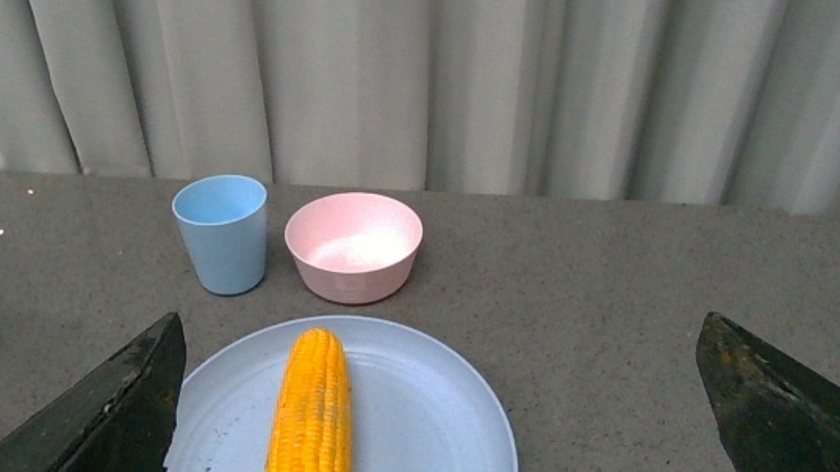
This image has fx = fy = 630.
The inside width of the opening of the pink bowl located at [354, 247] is 11.0cm.
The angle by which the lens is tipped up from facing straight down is 55°.
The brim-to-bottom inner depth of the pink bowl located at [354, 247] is 4.2cm.
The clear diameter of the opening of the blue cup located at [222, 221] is 7.1cm.
